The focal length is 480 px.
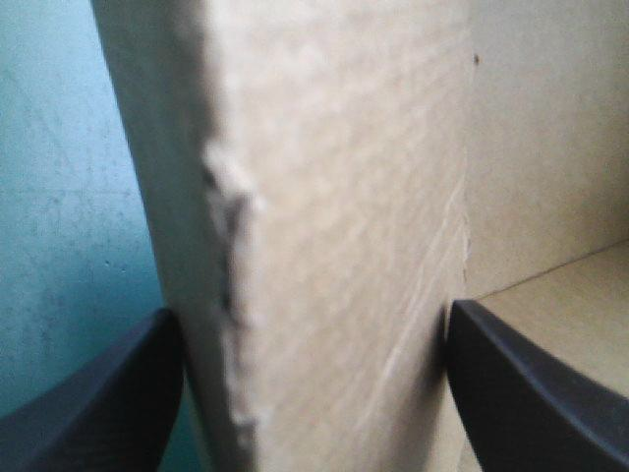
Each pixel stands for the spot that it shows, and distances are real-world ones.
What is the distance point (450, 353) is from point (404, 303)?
0.082ft

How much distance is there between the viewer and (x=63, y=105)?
307 mm

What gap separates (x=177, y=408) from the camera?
113 millimetres

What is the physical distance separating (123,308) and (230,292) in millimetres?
246

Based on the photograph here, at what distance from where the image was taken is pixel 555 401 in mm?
74

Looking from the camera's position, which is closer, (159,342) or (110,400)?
(110,400)

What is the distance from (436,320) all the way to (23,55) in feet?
1.00

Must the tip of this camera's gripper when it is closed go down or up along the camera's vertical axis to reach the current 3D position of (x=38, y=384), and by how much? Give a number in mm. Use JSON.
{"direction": "down", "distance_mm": 59}

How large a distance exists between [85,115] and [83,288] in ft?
0.36

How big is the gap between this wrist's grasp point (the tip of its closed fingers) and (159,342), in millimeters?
38

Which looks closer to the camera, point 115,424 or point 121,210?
point 115,424

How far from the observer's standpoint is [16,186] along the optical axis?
28.1 cm

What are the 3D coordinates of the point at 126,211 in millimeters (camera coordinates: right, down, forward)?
(-115, 0, 305)

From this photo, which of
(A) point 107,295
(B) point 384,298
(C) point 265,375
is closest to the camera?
(C) point 265,375

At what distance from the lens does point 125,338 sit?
9.9cm

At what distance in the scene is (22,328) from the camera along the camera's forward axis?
0.856ft

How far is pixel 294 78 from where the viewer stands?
0.06 meters

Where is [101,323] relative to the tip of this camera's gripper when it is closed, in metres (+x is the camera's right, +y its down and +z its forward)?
(-0.120, 0.032, 0.159)

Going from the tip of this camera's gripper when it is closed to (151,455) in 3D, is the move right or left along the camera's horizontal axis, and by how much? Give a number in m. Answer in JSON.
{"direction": "left", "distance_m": 0.034}

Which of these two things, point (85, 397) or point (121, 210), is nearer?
point (85, 397)

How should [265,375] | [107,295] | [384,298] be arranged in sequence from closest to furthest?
[265,375], [384,298], [107,295]

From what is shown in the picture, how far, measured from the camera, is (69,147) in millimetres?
301

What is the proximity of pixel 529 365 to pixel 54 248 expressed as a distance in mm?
268

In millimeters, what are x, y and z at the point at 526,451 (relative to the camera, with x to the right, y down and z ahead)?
(36, 40, 82)

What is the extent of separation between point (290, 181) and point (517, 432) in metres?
0.06

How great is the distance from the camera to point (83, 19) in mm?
330

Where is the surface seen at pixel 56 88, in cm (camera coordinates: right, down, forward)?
(-15.9, -7.7, 30.8)
